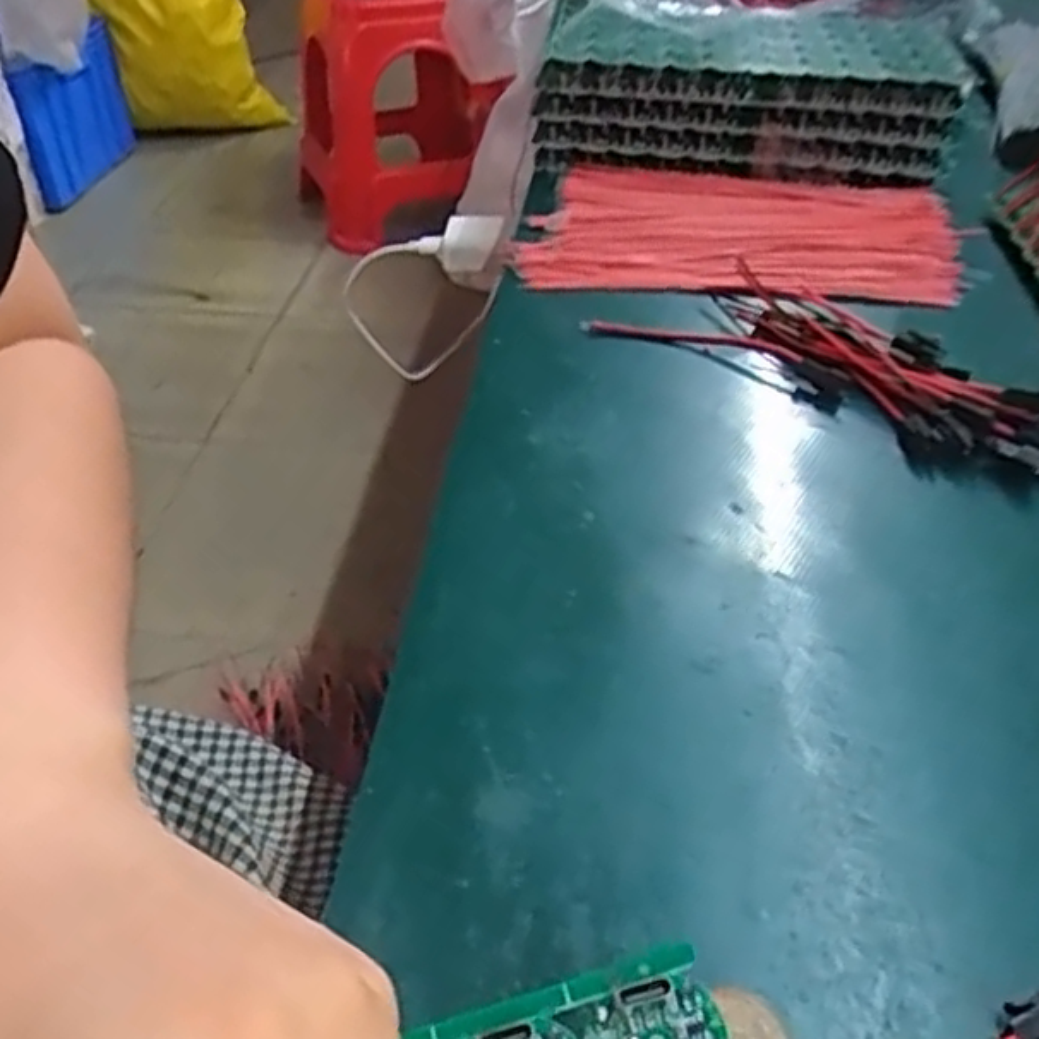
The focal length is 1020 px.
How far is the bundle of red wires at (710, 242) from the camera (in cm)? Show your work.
Edges: (512, 245), (962, 265)
Actual size ≈ 20.1 cm
Apparent size = √((962 − 512)² + (265 − 245)²) = 450 px
Distance from the camera = focal length × actual size ÷ apparent size = 1020 × 20.1 ÷ 450 = 45.6 cm
